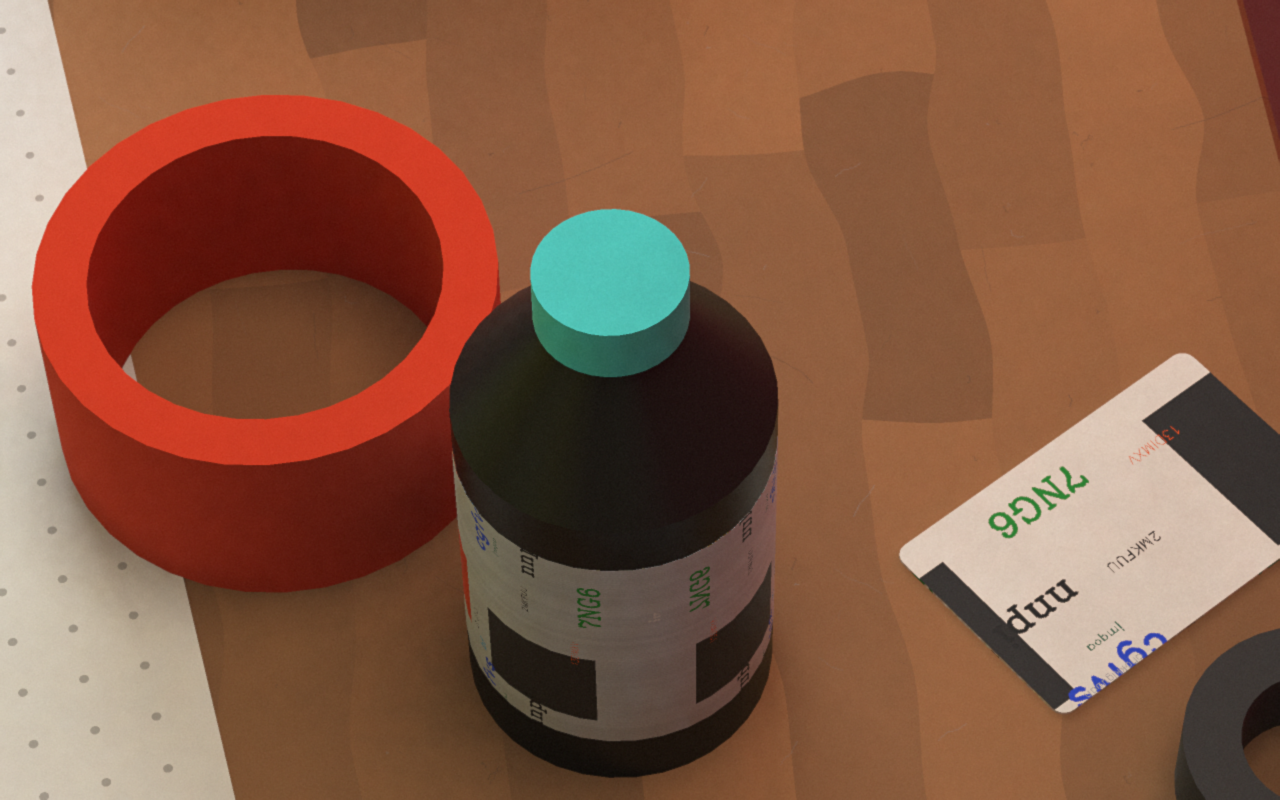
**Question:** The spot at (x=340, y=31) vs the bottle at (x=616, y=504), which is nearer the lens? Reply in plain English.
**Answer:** The bottle at (x=616, y=504), by the look of it.

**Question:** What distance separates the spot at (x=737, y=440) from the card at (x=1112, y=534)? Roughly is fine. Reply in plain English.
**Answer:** Estimated: 0.13 m.

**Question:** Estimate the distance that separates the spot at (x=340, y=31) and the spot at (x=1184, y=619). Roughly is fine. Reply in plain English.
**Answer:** Just about 0.25 m.

